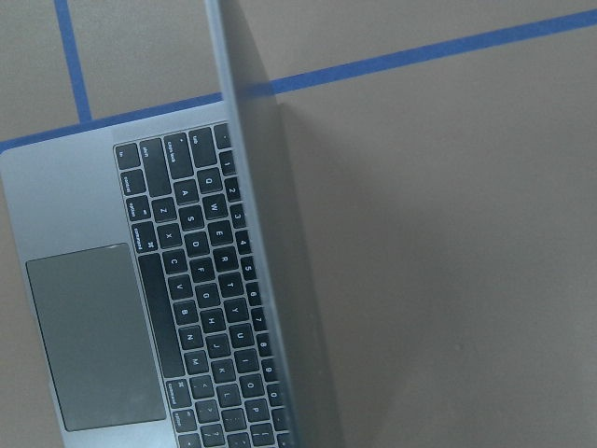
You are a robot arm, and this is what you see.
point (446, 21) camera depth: 0.295 meters
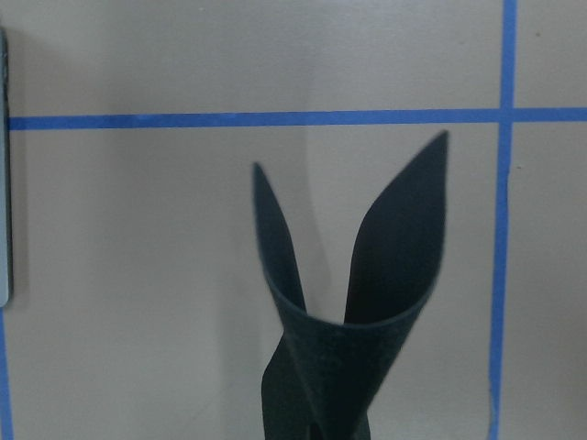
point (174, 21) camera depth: 0.305 meters
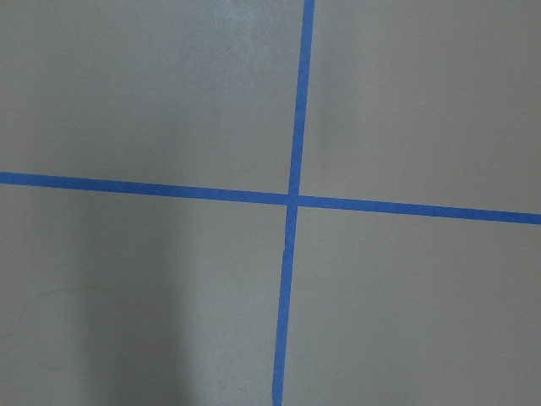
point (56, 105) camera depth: 0.335 meters
